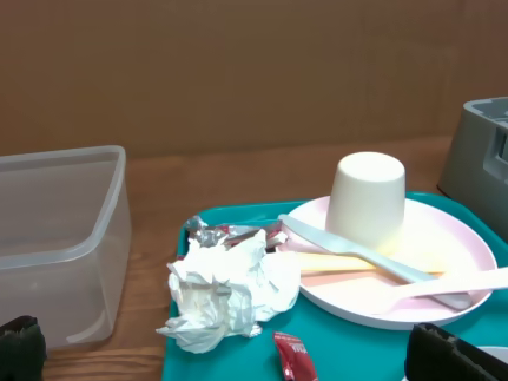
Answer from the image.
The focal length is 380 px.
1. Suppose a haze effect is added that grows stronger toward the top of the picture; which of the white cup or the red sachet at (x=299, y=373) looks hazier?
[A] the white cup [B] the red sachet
A
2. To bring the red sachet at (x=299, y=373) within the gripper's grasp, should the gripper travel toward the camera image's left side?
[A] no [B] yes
A
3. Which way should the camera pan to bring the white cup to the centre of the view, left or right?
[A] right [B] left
A
